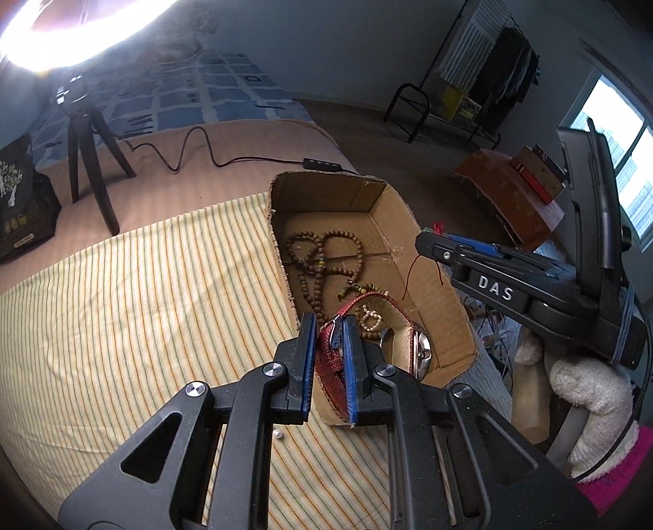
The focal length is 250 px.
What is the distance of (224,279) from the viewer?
9.75 inches

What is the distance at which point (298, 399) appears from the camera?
7.0 centimetres

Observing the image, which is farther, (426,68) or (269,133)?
(426,68)

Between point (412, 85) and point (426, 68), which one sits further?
point (426, 68)

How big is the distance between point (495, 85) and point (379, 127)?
1108mm

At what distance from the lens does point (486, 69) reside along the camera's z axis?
125.8 centimetres

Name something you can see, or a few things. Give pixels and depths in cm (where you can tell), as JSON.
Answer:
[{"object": "small pearl", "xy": [278, 434], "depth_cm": 17.5}, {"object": "wristwatch", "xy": [420, 351]}, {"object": "cardboard box", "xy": [445, 294], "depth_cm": 26.3}]

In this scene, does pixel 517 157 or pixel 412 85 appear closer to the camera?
pixel 517 157

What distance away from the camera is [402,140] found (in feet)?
5.087

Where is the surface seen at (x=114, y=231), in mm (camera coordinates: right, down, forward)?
(-268, -33, 233)

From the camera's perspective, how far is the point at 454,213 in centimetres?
116.6

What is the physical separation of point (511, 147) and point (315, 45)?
2.336 metres

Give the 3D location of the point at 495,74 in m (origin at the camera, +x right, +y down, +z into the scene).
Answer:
(1.327, -1.437, 1.238)

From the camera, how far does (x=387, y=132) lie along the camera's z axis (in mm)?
1564

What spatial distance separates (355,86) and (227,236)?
1.868 metres

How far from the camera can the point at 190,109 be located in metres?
0.467

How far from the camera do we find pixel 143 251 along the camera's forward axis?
230 millimetres

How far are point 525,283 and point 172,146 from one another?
491 millimetres
